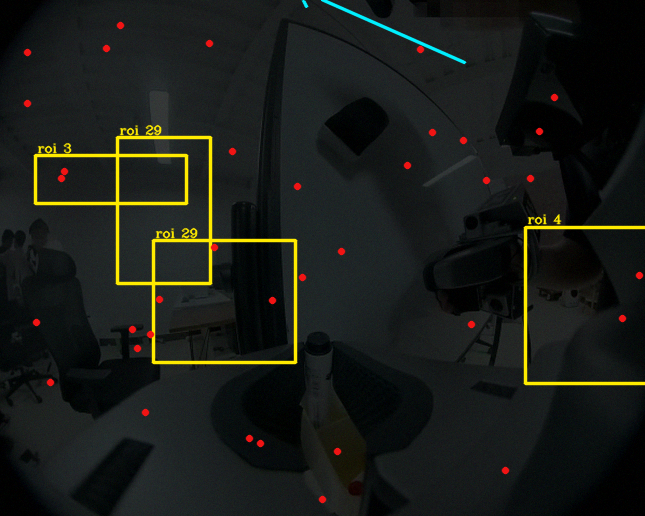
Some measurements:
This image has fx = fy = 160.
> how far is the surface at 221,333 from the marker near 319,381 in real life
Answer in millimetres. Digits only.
2440
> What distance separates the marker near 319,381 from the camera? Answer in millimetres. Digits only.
96
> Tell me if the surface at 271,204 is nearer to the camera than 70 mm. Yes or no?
No
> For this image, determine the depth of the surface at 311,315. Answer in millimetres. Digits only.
147
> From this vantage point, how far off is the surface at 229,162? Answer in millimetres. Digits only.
2275
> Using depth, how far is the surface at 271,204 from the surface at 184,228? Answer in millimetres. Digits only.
3038
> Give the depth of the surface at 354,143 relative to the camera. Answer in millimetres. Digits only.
156
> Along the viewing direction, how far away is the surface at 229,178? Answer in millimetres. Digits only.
2635
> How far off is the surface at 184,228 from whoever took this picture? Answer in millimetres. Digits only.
2173
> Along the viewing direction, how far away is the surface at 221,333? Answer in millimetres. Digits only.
1880
